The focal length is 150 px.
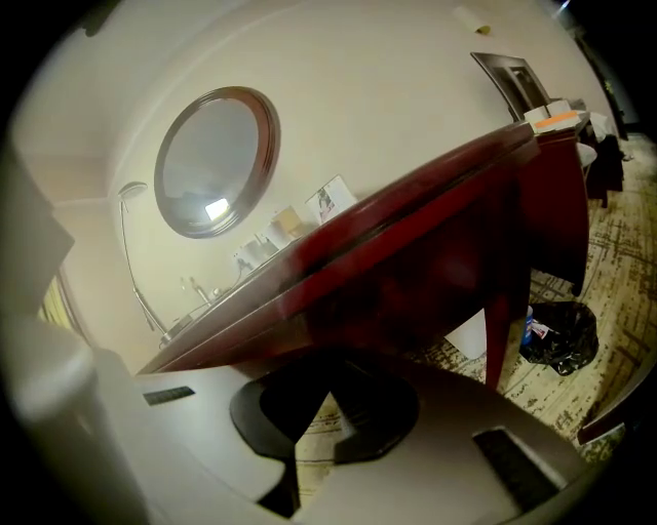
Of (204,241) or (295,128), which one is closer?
(295,128)

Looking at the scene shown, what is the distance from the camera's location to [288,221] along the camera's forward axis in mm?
604

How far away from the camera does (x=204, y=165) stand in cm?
53.9

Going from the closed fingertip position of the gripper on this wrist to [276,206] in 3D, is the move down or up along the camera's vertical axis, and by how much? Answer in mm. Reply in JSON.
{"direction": "up", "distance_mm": 306}

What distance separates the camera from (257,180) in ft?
1.816

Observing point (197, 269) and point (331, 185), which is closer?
point (331, 185)

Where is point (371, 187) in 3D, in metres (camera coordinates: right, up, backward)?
(0.171, 0.315, -0.545)

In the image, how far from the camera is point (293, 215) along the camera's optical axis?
0.597 m

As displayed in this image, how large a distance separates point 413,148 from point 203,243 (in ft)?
3.413

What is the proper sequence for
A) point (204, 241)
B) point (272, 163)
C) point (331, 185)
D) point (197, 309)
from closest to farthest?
point (331, 185), point (272, 163), point (204, 241), point (197, 309)

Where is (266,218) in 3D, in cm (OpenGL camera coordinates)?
(-25.2, 20.8, -60.7)

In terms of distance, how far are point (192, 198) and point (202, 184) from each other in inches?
3.74

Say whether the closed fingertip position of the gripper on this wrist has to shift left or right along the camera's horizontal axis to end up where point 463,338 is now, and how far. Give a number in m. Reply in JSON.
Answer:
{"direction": "right", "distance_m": 0.548}

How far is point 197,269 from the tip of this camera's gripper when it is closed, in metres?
0.907

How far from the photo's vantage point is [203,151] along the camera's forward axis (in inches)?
20.42

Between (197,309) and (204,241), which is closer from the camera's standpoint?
(204,241)

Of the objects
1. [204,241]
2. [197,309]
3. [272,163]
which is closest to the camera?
[272,163]

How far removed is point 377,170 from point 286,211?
392 mm

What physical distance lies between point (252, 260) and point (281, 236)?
0.533 feet

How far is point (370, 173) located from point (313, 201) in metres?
0.248

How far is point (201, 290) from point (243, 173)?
2.166 ft

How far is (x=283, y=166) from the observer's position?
542 millimetres

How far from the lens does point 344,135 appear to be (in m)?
0.491

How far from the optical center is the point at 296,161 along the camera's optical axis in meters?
0.534

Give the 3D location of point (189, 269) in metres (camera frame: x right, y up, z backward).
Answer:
(-0.766, -0.003, -0.697)

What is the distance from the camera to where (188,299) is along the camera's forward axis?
29.69 inches

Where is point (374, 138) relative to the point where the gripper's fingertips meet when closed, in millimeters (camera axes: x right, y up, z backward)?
(192, 560, -380)
